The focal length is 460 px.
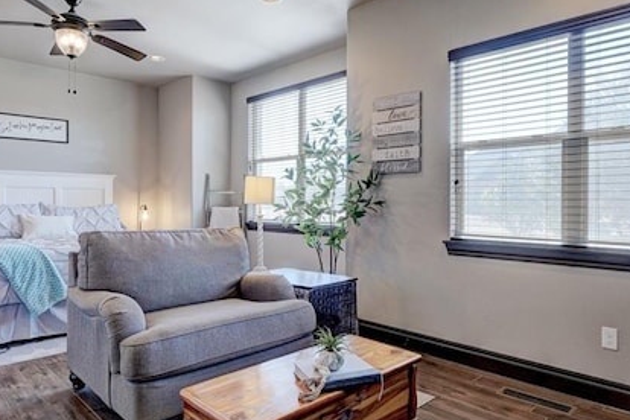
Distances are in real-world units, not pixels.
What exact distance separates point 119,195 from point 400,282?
14.0ft

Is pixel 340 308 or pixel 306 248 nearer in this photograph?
pixel 340 308

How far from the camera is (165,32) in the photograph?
14.0 feet

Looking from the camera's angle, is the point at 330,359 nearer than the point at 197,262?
Yes

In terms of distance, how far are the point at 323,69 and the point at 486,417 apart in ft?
11.8

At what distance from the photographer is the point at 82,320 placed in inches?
95.1

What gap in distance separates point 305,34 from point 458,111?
6.15 feet

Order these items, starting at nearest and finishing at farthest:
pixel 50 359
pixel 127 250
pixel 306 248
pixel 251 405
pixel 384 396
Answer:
pixel 251 405 → pixel 384 396 → pixel 127 250 → pixel 50 359 → pixel 306 248

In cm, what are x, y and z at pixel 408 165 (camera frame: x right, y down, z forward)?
(69, -33, 343)

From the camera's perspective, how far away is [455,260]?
10.4ft

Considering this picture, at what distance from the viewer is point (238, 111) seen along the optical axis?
5.91 meters

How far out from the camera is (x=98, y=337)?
2248 millimetres

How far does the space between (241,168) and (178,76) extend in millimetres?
1421

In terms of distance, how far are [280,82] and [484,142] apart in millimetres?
2891

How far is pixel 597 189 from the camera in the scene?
2617 millimetres

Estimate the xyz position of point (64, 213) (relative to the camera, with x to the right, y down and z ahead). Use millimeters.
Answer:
(-2854, 44, 5092)

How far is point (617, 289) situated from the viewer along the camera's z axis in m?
2.51

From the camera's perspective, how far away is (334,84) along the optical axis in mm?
4723

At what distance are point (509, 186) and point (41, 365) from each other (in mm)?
3330

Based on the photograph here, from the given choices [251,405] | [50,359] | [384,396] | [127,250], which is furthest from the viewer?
[50,359]

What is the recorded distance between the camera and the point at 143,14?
385 centimetres

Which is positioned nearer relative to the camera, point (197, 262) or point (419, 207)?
point (197, 262)

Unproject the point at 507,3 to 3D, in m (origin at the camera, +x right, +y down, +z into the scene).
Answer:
(1.21, -1.30, 2.92)
